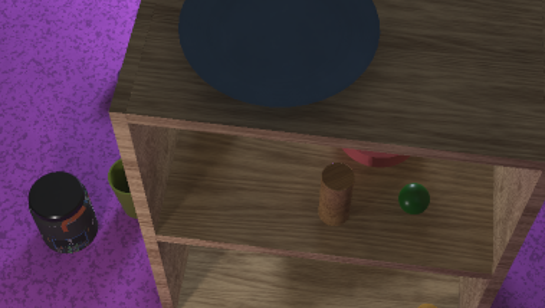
Prompt: Determine whether the jar at x=62, y=212 is located at a distance greater than 200 cm from the camera. Answer yes or no.
Response: no

Prompt: How far apart are the cylinder at x=335, y=193 and the jar at x=62, y=212 in real space, point to point? Round it.
Response: 46 cm

Prompt: Of the two, the cylinder at x=335, y=193 and pixel x=327, y=128, which is closest to the camera?
Response: pixel x=327, y=128

